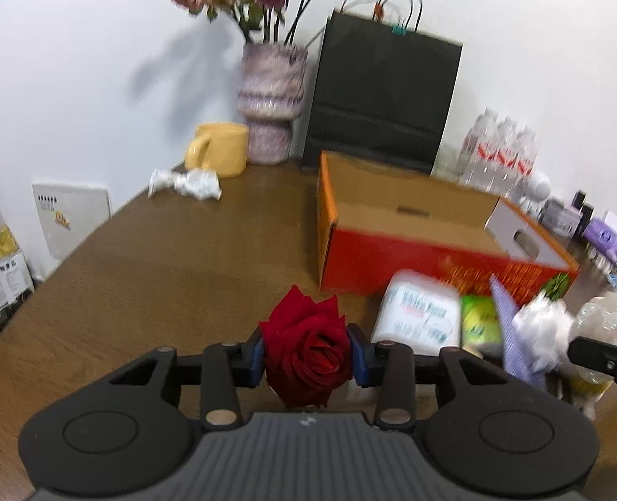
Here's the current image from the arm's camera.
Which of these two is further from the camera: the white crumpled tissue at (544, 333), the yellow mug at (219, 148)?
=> The yellow mug
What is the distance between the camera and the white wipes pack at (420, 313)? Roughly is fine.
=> 200mm
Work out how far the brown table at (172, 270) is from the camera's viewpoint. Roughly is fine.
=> 267mm
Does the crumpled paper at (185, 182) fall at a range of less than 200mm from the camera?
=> No
